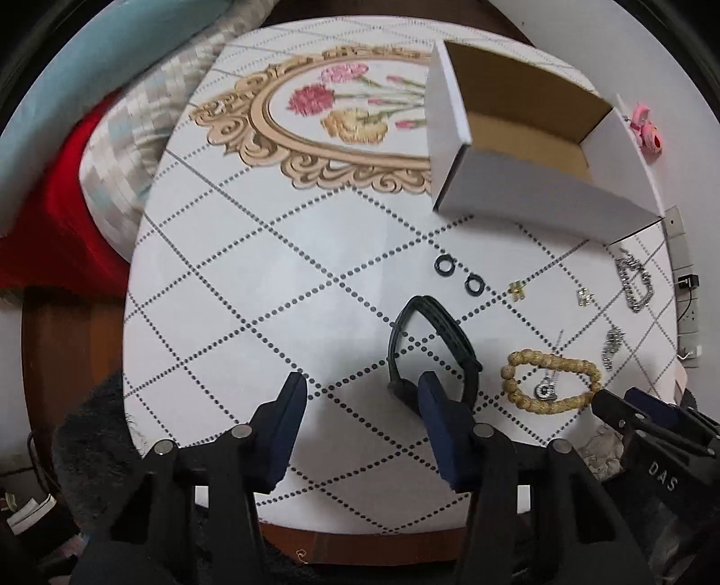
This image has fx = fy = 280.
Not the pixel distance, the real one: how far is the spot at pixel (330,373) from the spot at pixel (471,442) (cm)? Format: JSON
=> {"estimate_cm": 10.3}
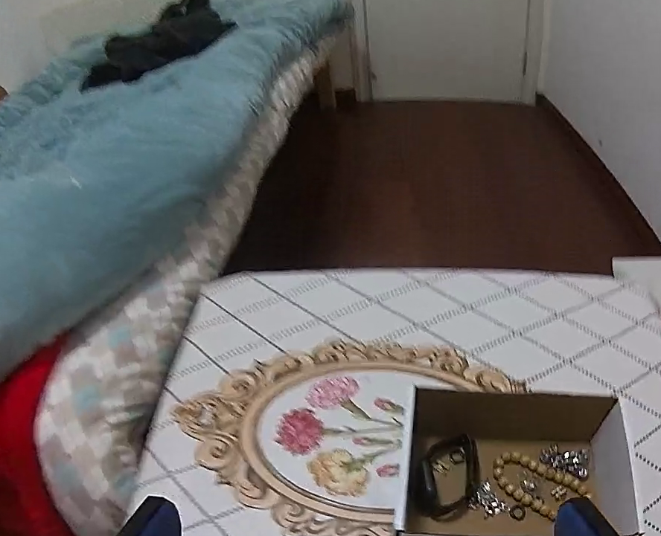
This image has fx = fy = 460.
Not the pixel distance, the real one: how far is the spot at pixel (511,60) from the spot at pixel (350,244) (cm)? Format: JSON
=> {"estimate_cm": 150.8}
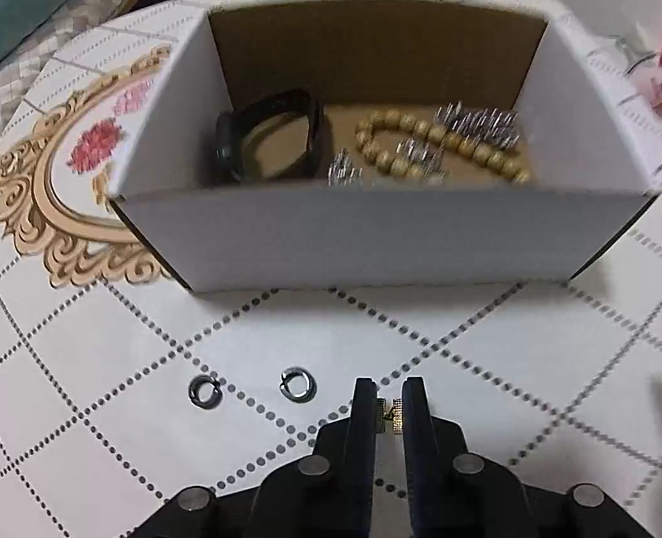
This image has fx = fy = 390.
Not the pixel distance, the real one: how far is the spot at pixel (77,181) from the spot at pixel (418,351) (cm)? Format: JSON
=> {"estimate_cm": 22.5}
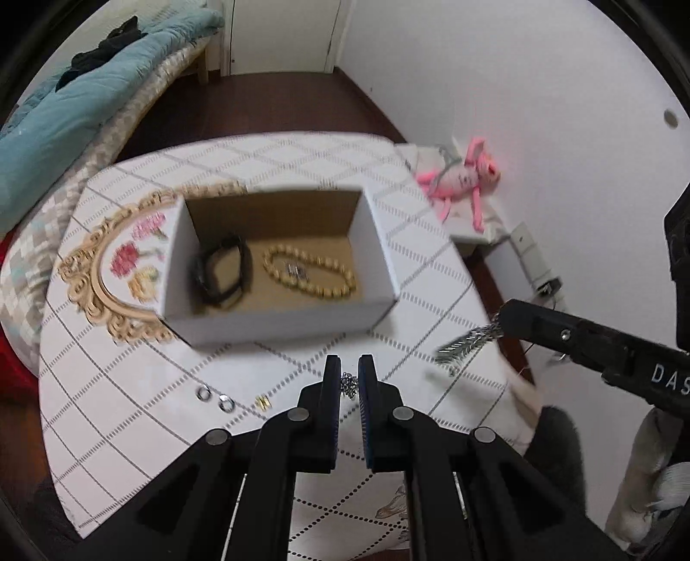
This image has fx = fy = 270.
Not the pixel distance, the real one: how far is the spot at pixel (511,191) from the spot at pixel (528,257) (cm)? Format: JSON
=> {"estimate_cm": 21.2}
